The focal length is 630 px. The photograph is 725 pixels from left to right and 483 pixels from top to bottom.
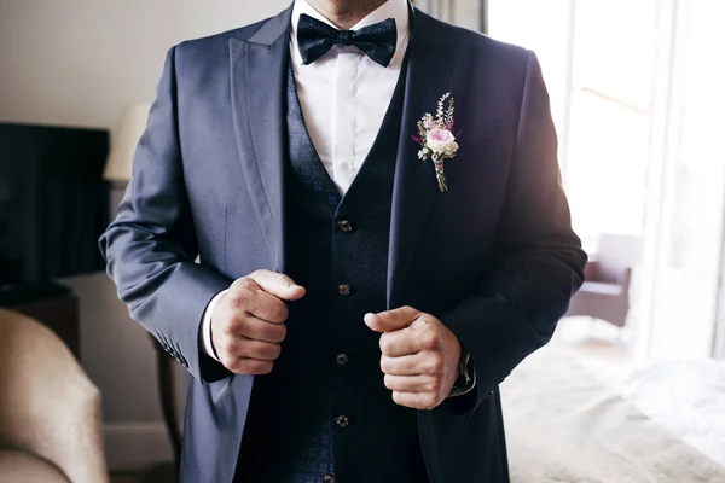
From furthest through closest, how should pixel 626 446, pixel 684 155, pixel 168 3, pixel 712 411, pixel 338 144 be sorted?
pixel 684 155 > pixel 168 3 > pixel 712 411 > pixel 626 446 > pixel 338 144

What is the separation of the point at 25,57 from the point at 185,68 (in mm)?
2288

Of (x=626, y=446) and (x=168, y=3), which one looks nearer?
(x=626, y=446)

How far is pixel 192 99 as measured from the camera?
3.44 ft

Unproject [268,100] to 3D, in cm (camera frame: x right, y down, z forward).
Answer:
(-15, -22, 100)

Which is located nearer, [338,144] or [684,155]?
[338,144]

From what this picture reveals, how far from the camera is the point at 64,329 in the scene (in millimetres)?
2582

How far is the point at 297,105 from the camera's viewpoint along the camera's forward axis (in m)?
1.03

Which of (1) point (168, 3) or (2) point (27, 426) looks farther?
(1) point (168, 3)

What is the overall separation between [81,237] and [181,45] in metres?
1.84

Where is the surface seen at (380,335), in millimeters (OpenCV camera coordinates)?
(27, 146, 990)

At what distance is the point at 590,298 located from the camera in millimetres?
4723

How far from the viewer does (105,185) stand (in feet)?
9.12

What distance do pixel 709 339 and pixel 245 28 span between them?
385cm

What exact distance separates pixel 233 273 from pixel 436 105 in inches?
16.5

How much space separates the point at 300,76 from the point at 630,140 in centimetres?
416

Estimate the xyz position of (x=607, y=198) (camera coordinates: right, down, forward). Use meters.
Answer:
(1.81, -0.32, 4.70)

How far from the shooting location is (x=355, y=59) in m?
1.08

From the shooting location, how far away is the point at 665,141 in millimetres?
4180

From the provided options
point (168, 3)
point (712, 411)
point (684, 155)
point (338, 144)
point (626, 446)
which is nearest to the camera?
point (338, 144)

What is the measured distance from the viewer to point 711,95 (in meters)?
3.89

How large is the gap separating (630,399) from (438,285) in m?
1.49

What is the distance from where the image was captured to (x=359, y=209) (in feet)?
3.16
